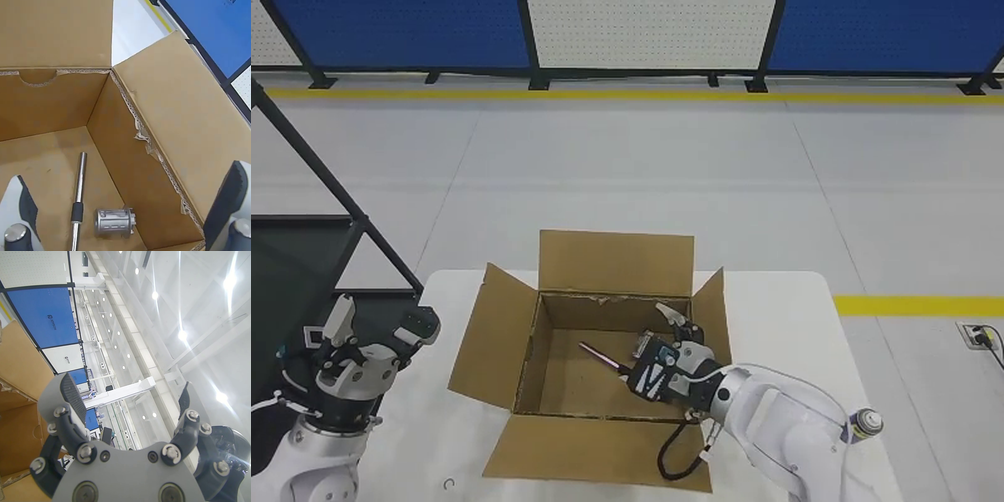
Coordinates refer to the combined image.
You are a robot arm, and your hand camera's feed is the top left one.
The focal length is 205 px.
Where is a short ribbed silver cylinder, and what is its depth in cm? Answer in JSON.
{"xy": [115, 224], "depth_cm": 33.6}
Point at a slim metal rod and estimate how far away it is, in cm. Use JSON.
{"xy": [77, 206], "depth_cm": 33.2}
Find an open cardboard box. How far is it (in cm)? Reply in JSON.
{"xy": [11, 108], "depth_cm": 28.7}
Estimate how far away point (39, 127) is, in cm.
36.4
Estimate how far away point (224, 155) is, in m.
0.268
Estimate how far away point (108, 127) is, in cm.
36.4
